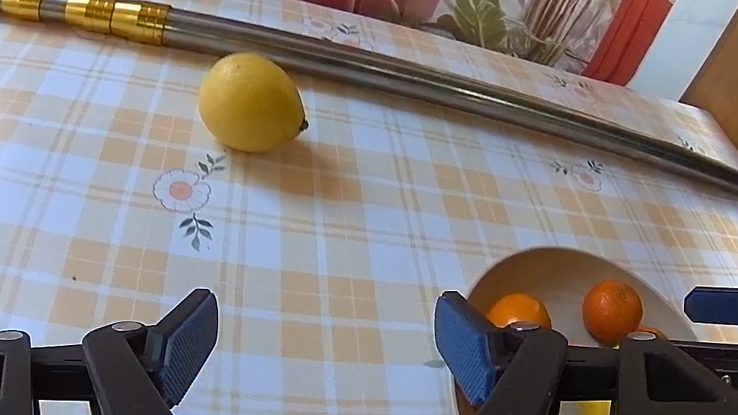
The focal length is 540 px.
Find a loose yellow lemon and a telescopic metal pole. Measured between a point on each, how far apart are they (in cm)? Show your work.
Loose yellow lemon: at (251, 102), depth ≈ 29.4 cm
Telescopic metal pole: at (406, 65), depth ≈ 40.3 cm
Gap in the image plane ≈ 11.1 cm
Depth gap = 40.3 - 29.4 = 10.9 cm
Total distance = sqrt(gap in the image plane^2 + depth gap^2) = sqrt(11.1^2 + 10.9^2) = 15.6 cm
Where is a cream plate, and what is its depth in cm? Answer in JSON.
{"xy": [543, 263], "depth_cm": 29.3}
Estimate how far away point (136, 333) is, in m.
0.10
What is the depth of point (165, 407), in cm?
7.3
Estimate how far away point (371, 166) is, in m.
0.35
